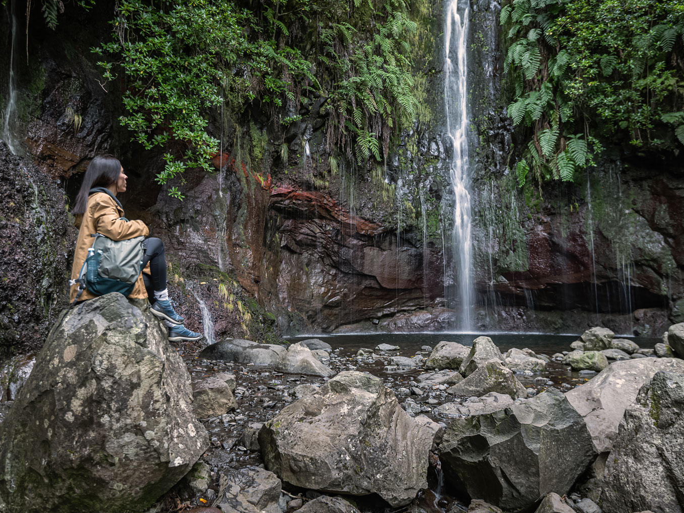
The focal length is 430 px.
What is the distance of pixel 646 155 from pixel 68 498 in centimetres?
1565

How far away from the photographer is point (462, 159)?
15162 millimetres

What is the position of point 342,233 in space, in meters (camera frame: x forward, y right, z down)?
(14.03, -0.04, -0.74)

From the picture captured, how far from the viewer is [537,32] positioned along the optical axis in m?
13.2

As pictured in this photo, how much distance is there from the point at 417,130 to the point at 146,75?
32.6 feet

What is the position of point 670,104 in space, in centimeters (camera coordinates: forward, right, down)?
(1224, 874, -404)

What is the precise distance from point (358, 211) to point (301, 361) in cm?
854

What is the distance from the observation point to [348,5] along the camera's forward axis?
41.4ft

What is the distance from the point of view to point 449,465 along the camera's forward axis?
3073 mm

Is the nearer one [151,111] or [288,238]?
[151,111]

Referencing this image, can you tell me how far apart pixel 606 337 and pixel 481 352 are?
502 cm

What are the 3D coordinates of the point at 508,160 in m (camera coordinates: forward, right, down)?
(14.85, 5.47, -3.17)

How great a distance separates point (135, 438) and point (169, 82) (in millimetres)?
6441

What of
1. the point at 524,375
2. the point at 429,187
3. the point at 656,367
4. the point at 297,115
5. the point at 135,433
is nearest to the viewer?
the point at 135,433

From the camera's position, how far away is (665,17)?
11.6 metres

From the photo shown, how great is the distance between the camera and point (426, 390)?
213 inches

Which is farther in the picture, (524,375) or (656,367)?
(524,375)

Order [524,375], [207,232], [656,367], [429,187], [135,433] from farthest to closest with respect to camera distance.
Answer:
[429,187] → [207,232] → [524,375] → [656,367] → [135,433]

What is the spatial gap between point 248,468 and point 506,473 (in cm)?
170

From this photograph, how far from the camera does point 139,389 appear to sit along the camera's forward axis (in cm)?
218

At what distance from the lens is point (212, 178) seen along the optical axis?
9.97 m

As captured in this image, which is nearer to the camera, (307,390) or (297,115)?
(307,390)

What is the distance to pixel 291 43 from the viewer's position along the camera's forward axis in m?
11.7
